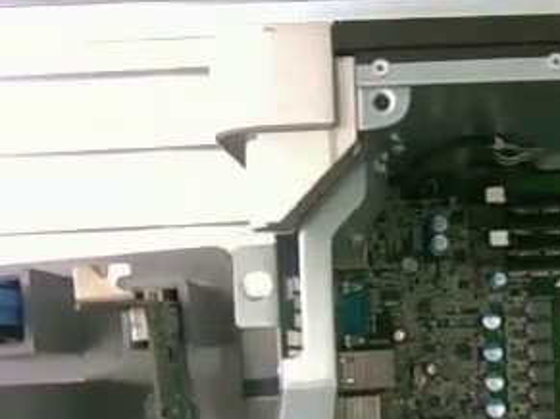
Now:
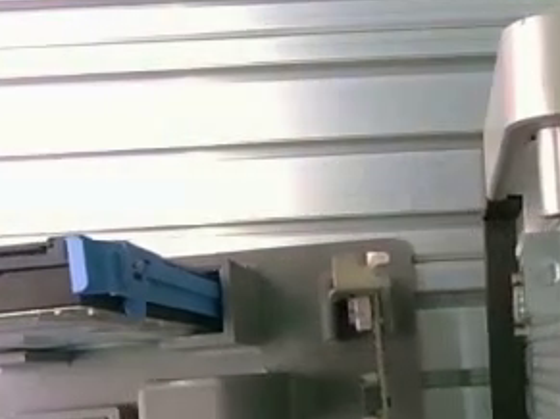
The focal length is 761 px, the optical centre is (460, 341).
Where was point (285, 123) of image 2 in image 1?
[109, 131]
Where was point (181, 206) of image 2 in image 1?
[3, 214]
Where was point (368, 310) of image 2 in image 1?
[144, 320]
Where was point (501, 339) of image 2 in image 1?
hidden
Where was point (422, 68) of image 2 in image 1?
hidden
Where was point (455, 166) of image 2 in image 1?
hidden
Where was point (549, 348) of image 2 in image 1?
hidden
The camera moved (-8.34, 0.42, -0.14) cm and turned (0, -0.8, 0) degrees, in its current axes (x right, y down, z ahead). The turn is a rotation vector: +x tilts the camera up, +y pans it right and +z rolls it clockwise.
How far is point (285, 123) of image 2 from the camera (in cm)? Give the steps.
Match in image 1: (109, 131)
Lens distortion: small
With the camera's turn undone = (109, 131) rotated by (0, 0.8, 0) degrees = (122, 132)
Shift in x = 122 - 285 = -163 px
Pixels from centre = 122 - 460 = -338 px
Depth = (focal length × move right - pixels from centre × move ahead) / shift = (761 × (-8.34) - (-338) × (-0.14)) / (-163) = (-6346.74 - 47.32) / (-163) = -6394.06 / (-163) = 39.2 cm
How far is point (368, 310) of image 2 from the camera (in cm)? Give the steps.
Match in image 1: (144, 320)
Lens distortion: small
With the camera's turn undone = (144, 320) rotated by (0, 0.8, 0) degrees = (156, 320)
Shift in x = 156 - 368 = -212 px
Pixels from centre = 156 - 460 = -304 px
Depth = (focal length × move right - pixels from centre × move ahead) / shift = (761 × (-8.34) - (-304) × (-0.14)) / (-212) = (-6346.74 - 42.56) / (-212) = -6389.3 / (-212) = 30.1 cm
